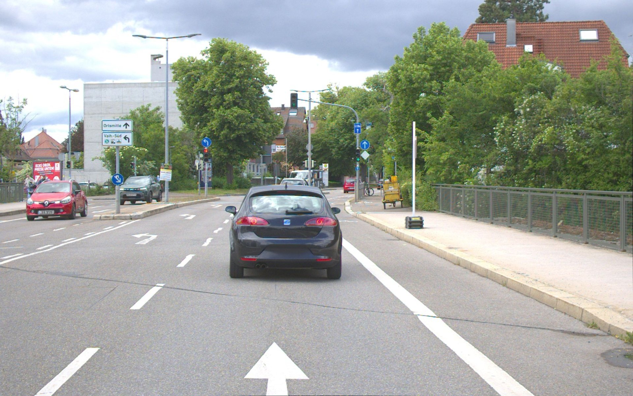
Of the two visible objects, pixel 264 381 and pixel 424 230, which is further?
pixel 424 230

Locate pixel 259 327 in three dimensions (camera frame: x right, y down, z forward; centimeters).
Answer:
(-57, 137, 1168)

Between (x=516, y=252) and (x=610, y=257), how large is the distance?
222cm

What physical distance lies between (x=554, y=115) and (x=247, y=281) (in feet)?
85.1

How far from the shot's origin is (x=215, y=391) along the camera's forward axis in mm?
8204

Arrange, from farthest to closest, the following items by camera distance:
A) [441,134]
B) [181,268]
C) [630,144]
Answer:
[441,134] → [630,144] → [181,268]

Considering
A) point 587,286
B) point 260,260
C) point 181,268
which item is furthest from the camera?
point 181,268

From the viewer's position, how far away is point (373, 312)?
524 inches

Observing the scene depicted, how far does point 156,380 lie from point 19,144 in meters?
60.9

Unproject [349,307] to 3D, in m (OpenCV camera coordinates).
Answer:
(0.43, 1.37, 13.75)

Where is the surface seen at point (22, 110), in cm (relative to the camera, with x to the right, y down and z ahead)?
(-1740, -495, 6734)

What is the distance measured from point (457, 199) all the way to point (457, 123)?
4416 millimetres

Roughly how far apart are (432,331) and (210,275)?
6570mm

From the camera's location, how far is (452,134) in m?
45.3

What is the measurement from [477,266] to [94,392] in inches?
492

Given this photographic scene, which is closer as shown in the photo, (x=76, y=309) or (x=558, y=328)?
(x=558, y=328)

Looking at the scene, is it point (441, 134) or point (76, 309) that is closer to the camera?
point (76, 309)

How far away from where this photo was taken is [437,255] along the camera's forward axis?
22.6 metres

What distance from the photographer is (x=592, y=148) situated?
3949cm

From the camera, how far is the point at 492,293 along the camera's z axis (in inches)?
610

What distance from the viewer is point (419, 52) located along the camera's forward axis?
48488 mm

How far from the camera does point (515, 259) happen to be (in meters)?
19.7

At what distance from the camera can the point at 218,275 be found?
57.8ft
